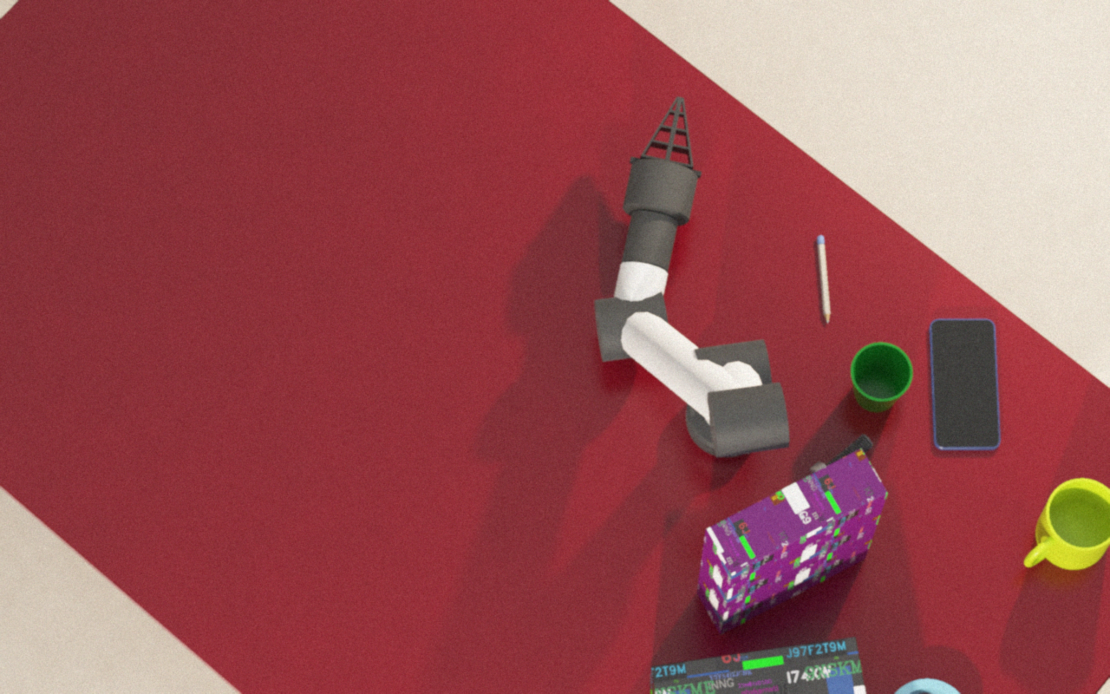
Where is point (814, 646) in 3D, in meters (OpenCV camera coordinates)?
(0.290, 0.335, 3.539)

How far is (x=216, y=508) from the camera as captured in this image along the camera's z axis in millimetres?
3697

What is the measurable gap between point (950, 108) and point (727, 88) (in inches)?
12.95

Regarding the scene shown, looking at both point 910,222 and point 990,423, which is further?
point 910,222

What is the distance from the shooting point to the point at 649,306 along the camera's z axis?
366.6cm

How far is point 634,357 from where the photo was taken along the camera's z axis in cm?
364.5

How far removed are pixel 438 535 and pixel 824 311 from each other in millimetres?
531

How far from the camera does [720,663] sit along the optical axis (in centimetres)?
353.4

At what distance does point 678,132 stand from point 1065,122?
109.0 centimetres

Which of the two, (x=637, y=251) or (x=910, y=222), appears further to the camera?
(x=910, y=222)

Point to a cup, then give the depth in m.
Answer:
(880, 376), 3.738 m

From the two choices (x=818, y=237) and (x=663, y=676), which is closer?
(x=663, y=676)

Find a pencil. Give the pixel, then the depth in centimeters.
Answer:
(824, 278), 377.3 centimeters

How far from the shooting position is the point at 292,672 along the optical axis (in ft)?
11.925

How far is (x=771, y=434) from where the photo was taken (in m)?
3.430

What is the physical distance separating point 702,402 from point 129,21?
919 millimetres

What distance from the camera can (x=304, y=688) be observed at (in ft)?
11.906

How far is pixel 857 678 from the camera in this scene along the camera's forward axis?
11.573ft

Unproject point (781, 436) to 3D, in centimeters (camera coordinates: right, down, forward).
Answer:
(24.6, 9.7, 343.3)
